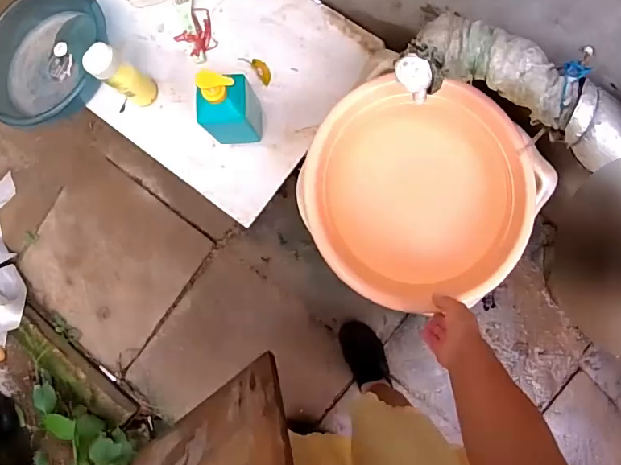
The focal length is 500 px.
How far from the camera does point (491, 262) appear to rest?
74.4cm

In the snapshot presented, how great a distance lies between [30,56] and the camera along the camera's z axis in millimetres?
962

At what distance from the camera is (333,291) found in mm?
1305

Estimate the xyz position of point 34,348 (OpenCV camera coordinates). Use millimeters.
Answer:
(-814, 353, 1285)

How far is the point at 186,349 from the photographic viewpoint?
133.2 centimetres

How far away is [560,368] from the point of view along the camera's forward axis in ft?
4.122

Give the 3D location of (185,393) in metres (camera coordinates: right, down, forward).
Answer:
(-0.347, 0.462, 1.331)

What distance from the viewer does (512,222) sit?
29.51 inches

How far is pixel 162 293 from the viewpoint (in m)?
1.341

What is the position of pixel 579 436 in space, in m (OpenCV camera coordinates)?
(0.827, 0.582, 1.223)

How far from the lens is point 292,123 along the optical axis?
92.1 centimetres

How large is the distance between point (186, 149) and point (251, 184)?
0.148 m

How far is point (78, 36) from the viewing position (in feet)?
3.139
